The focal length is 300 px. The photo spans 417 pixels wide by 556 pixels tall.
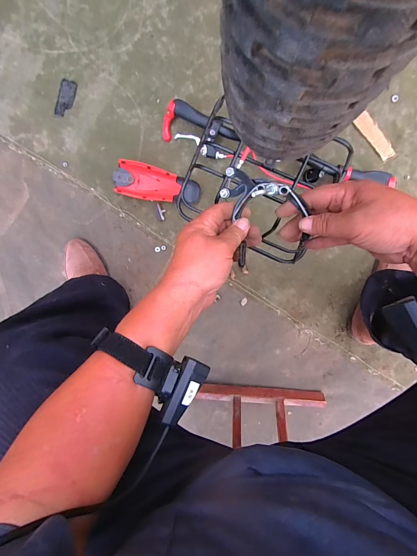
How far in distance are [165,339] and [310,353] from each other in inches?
20.71

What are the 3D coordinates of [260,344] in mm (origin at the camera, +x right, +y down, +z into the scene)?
(129, 164, 729)

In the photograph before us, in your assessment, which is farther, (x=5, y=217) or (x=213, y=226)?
(x=5, y=217)

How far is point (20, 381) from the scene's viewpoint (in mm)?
284

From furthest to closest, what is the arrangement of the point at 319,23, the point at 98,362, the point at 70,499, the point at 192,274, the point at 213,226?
the point at 213,226
the point at 192,274
the point at 98,362
the point at 70,499
the point at 319,23

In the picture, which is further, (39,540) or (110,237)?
(110,237)

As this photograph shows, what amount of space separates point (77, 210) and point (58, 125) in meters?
0.205

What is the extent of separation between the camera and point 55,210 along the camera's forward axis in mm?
734

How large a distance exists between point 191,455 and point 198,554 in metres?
0.181

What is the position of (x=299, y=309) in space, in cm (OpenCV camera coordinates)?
(22.1, 7.6, 72.0)

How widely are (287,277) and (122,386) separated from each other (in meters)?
0.534

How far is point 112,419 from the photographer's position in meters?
0.253

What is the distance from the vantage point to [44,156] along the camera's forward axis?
2.379 feet

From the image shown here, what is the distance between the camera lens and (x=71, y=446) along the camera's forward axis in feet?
0.761

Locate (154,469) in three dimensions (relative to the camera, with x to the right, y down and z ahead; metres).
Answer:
(-0.060, 0.214, 0.332)

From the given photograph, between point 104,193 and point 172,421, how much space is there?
59.2cm

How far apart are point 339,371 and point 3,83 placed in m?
1.057

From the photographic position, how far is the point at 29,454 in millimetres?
228

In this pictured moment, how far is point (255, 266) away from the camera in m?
0.721

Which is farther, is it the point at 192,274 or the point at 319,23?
the point at 192,274

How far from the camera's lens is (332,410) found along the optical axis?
0.727 meters

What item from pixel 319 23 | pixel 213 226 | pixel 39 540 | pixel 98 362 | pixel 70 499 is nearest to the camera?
pixel 319 23

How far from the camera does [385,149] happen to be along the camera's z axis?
2.207 feet
